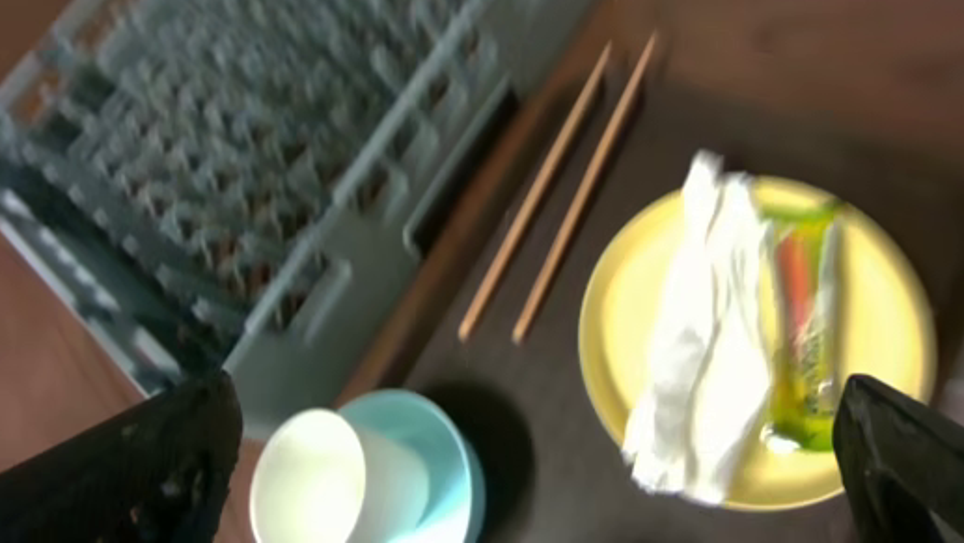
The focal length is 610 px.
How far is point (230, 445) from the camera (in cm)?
9.2
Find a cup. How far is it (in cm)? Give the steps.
Location: (338, 489)
Edges: (254, 475), (427, 475)
Size in the image = 427 - 254 = 173 px
Physical size ≈ 9.8 cm
Distance = focal length · physical size / size in the image = 610 · 9.8 / 173 = 34.6 cm
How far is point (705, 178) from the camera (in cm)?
37.2
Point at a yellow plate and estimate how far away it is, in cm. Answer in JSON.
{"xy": [884, 334], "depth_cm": 32.2}
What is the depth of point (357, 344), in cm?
44.1
